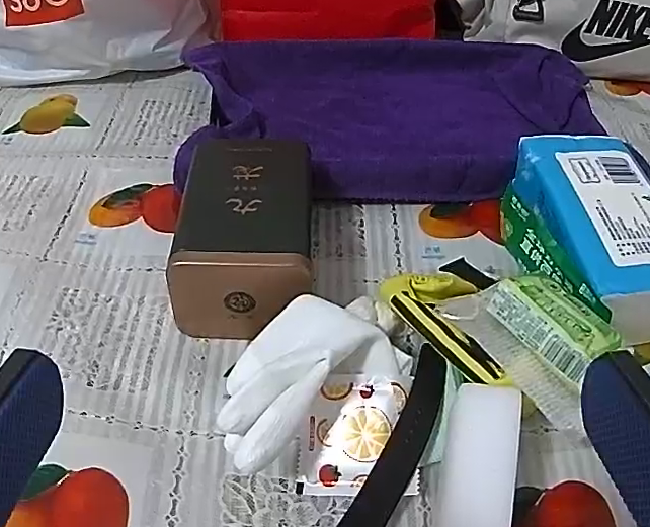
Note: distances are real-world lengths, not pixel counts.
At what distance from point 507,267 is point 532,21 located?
0.317m

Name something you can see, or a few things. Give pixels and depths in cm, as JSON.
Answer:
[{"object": "purple towel", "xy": [396, 118], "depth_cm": 54.5}, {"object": "blue tissue pack", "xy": [608, 225], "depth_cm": 36.5}, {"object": "white sponge block", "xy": [477, 472], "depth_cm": 26.2}, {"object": "grey Nike bag", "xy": [598, 2], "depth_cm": 56.9}, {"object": "white glove", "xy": [305, 376], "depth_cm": 29.0}, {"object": "black strap", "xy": [396, 462], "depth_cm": 28.5}]

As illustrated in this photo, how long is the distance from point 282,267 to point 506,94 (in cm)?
35.7

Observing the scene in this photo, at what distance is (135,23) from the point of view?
539mm

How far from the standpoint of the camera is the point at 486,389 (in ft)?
0.925

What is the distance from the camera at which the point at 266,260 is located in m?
0.333

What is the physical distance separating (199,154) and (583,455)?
0.302 metres

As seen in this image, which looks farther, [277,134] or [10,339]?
[277,134]

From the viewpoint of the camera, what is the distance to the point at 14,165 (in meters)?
0.483

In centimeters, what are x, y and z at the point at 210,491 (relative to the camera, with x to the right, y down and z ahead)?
(-5.7, 11.6, 29.7)

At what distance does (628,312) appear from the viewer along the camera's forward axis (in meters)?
0.343

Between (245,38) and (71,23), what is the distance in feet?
0.624

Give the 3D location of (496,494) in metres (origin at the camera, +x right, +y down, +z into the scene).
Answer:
(0.075, 0.104, 0.257)

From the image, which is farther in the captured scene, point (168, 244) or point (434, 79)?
point (434, 79)

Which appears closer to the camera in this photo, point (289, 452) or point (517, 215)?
point (289, 452)

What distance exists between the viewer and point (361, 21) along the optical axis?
60.2cm

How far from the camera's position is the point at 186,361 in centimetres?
35.7

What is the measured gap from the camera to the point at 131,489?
0.962 feet
